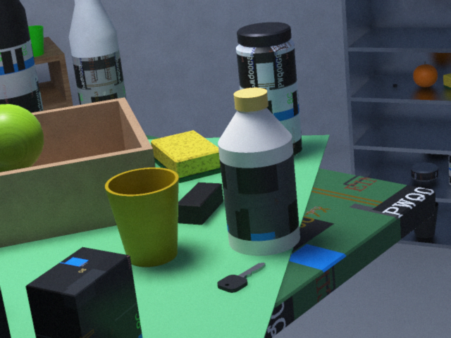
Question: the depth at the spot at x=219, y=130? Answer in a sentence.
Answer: Its depth is about 354.8 cm.

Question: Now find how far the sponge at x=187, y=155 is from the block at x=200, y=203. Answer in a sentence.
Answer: It's about 12.7 cm.

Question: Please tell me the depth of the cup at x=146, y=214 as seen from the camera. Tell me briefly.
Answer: Maybe 83.1 cm.

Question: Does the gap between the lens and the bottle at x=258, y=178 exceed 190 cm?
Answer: nope

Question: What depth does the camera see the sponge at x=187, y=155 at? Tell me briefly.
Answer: Estimated at 104.6 cm.

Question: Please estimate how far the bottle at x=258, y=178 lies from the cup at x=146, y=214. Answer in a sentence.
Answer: It comes to 10.5 cm.

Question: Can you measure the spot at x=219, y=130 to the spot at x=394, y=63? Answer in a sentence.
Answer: It's about 81.4 cm.

